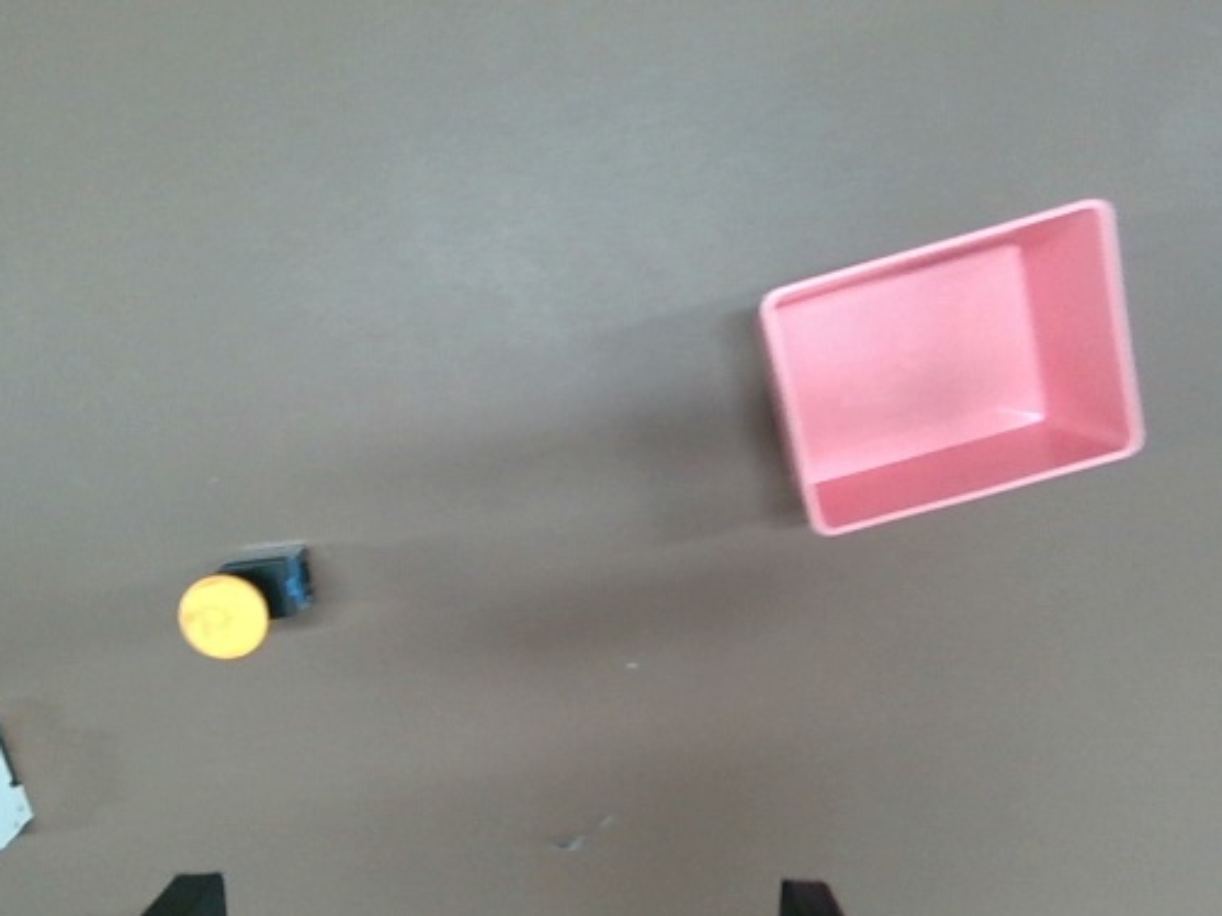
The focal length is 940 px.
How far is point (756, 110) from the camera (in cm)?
43.6
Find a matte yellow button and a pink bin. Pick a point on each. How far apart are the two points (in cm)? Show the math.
Matte yellow button: pixel (224, 618), depth ≈ 41.8 cm
Pink bin: pixel (953, 370), depth ≈ 46.2 cm
Offset across the image ≈ 36.3 cm
Depth offset = 46.2 - 41.8 = 4.4 cm
Straight-line distance = √(offset across the image² + depth offset²) = √(36.3² + 4.4²) = 36.6 cm
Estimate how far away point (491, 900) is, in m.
0.537
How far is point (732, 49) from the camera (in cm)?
42.9
